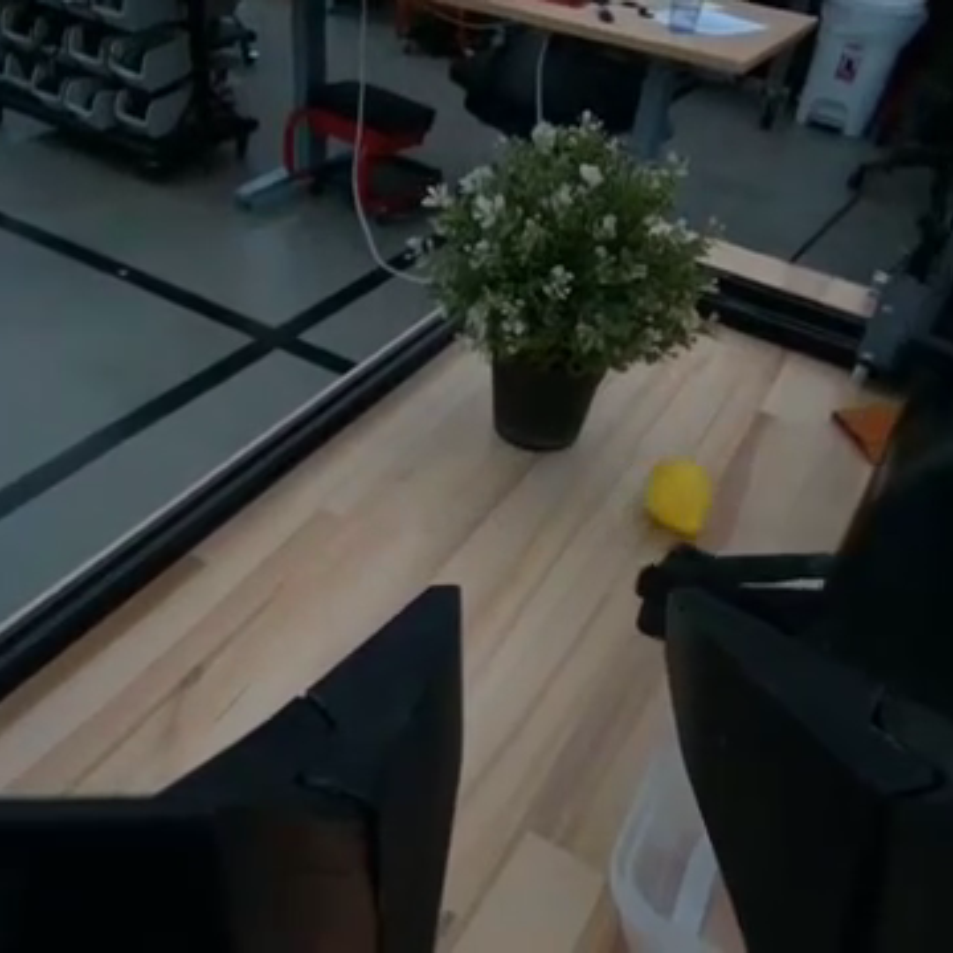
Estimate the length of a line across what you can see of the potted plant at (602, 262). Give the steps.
Physical size ≈ 14.7 cm
Endpoints: (458, 329), (685, 225)
Size in the image = √((685 − 458)² + (329 − 225)²) = 250 px
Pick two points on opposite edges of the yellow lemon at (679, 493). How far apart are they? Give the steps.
Physical size ≈ 4.7 cm
Endpoints: (668, 527), (690, 461)
Size in the image = √((690 − 668)² + (527 − 461)²) = 70 px
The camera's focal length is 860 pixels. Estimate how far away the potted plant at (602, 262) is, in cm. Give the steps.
Distance = focal length × physical size / size in the image = 860 × 14.7 / 250 = 50.6 cm
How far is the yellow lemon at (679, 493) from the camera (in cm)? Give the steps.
Distance = focal length × physical size / size in the image = 860 × 4.7 / 70 = 57.7 cm
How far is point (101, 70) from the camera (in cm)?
294.0
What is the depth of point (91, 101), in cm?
303.7
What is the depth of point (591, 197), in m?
0.493
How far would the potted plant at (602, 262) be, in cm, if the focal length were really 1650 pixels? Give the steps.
Distance = focal length × physical size / size in the image = 1650 × 14.7 / 250 = 97.0 cm
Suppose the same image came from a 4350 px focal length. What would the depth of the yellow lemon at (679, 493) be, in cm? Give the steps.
Distance = focal length × physical size / size in the image = 4350 × 4.7 / 70 = 292.1 cm
